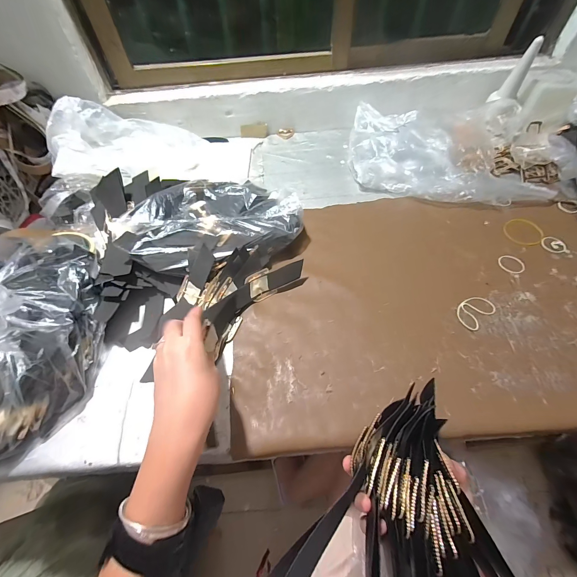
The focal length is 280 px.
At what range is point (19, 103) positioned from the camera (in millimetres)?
583

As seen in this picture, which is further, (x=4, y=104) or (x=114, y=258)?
(x=4, y=104)

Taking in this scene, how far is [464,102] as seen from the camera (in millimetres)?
745

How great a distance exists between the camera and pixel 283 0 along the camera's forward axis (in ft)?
2.134

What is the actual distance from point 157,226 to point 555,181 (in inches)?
33.55

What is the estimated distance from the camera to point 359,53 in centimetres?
80.3

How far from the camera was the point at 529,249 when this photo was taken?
0.526 metres

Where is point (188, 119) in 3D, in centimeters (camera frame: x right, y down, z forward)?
(-27.8, -46.6, 76.3)

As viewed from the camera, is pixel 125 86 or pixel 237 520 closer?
pixel 125 86

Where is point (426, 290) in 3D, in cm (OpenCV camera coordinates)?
(24.3, 0.4, 48.9)

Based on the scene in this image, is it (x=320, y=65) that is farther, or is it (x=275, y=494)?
(x=275, y=494)

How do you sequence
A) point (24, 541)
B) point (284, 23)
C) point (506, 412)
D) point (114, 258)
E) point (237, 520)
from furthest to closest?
point (237, 520) > point (284, 23) > point (24, 541) > point (114, 258) > point (506, 412)

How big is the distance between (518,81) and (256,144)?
2.166 feet

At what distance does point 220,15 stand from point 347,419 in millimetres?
973

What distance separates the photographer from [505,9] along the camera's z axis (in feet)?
2.303

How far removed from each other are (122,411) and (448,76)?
1.036 metres

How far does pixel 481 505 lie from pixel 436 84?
2.973ft

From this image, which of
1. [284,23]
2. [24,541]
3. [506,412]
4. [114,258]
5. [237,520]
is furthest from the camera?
[237,520]

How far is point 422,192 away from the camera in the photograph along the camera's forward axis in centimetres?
60.3

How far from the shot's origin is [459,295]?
474mm

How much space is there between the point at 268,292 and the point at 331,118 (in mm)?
575

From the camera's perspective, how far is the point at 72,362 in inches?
14.87

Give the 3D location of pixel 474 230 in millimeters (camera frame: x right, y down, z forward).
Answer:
(371, -115, 559)
